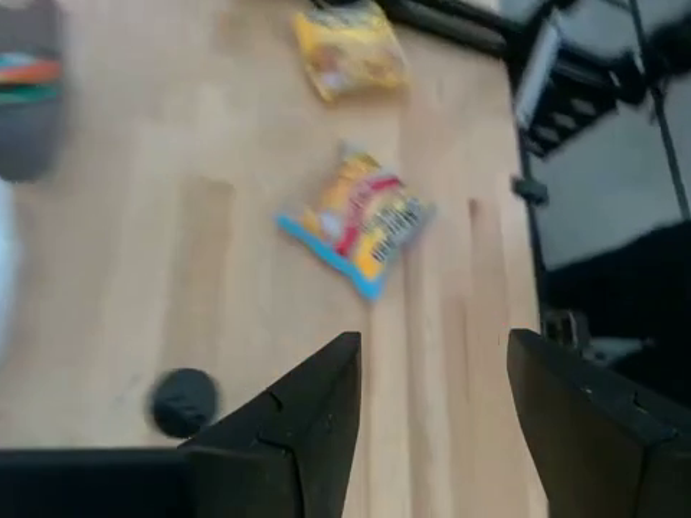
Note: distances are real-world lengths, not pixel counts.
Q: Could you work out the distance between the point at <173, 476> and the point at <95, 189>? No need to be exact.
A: about 459 mm
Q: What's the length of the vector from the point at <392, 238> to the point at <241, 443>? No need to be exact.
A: about 427 mm
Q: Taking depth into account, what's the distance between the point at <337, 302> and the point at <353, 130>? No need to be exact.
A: about 212 mm
